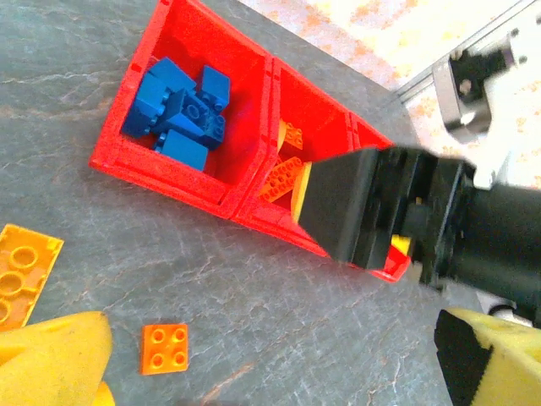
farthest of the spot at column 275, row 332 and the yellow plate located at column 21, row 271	the spot at column 275, row 332
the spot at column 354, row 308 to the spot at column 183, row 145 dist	26.6cm
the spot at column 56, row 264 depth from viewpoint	22.2cm
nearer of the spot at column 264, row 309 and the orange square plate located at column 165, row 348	the orange square plate located at column 165, row 348
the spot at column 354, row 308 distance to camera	39.0cm
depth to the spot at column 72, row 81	28.4cm
